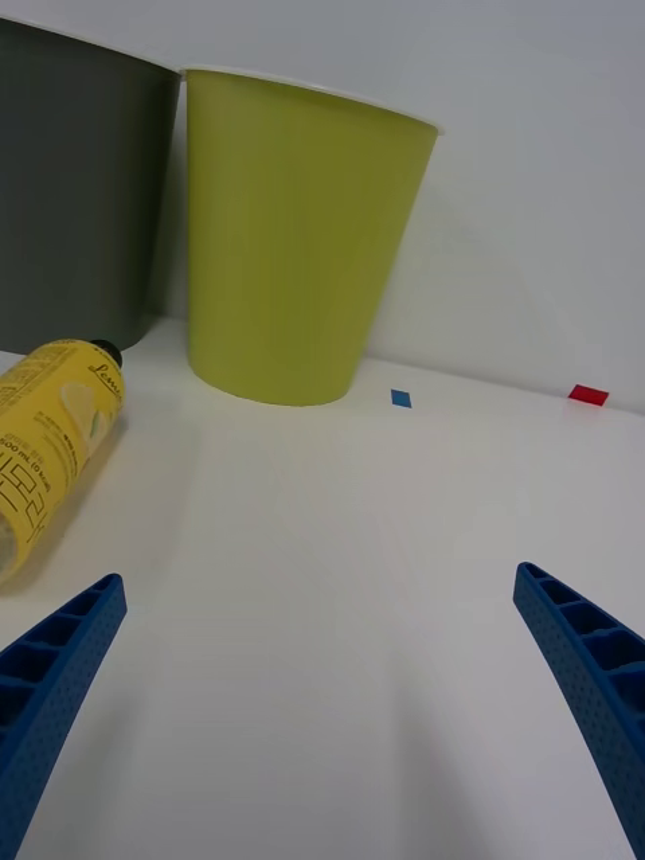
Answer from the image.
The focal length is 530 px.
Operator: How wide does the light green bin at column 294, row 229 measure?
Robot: In reality, the light green bin at column 294, row 229 is 16.5 centimetres wide.
